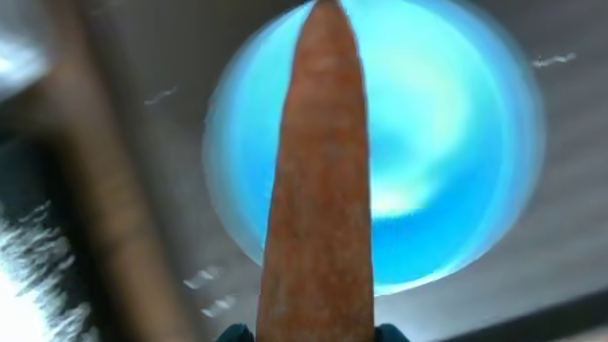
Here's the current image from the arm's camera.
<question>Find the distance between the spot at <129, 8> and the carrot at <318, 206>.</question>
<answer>approx. 20.5 centimetres</answer>
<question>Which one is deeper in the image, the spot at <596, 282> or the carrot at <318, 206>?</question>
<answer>the spot at <596, 282></answer>
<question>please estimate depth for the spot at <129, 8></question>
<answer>approx. 24.1 centimetres</answer>
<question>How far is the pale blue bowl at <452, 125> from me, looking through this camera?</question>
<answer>approx. 20.4 centimetres</answer>
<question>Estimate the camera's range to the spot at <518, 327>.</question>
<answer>approx. 20.3 centimetres</answer>
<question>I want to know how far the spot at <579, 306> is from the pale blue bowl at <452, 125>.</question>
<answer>approx. 10.4 centimetres</answer>
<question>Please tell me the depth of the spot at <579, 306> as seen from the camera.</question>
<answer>approx. 20.0 centimetres</answer>
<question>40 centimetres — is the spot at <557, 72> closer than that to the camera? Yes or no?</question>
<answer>yes</answer>
